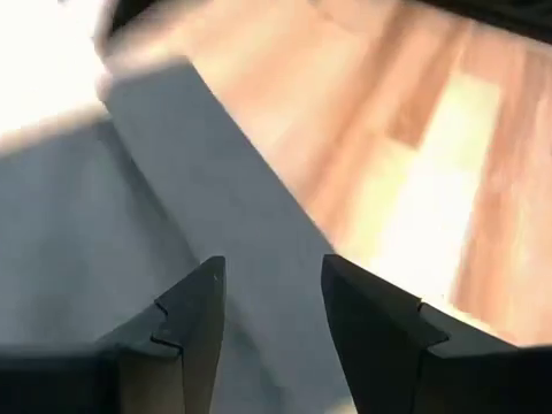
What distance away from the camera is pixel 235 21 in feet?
1.259

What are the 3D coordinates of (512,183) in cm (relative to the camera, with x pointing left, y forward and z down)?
(-17.3, 28.7, -1.7)

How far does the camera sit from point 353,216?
0.832 ft

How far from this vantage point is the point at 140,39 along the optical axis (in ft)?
1.148

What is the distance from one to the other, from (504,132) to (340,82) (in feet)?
0.460

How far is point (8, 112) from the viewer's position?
27.5cm

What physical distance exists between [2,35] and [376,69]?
1.157 ft

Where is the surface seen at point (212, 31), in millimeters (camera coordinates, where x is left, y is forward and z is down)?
(65, 369, -176)

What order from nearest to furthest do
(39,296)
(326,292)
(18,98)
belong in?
1. (326,292)
2. (39,296)
3. (18,98)

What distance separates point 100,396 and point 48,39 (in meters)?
0.397

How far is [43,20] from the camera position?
13.67 inches

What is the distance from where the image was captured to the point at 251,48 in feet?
1.171

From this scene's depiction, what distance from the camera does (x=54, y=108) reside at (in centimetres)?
28.1

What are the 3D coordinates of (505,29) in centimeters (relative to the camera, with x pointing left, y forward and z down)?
(-24.1, 41.3, -18.8)

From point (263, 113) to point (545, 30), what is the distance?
311 millimetres

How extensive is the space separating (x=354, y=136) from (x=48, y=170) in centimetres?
22.8

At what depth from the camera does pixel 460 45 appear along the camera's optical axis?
39.2cm

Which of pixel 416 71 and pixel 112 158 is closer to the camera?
pixel 112 158

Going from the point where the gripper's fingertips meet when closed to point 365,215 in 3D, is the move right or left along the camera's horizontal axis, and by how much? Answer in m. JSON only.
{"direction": "right", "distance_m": 0.058}

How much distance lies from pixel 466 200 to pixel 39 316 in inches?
11.11

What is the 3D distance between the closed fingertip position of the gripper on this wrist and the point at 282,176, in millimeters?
162

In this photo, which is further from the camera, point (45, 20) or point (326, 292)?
point (45, 20)

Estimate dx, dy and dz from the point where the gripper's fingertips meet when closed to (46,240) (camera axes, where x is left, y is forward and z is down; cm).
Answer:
(14.2, 10.7, 0.1)

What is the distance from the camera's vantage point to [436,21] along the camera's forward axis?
416 millimetres

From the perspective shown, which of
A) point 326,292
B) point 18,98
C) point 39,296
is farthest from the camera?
point 18,98

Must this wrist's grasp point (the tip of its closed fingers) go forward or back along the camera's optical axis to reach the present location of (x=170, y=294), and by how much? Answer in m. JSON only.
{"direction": "back", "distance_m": 0.035}

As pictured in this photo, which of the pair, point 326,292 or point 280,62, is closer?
point 326,292
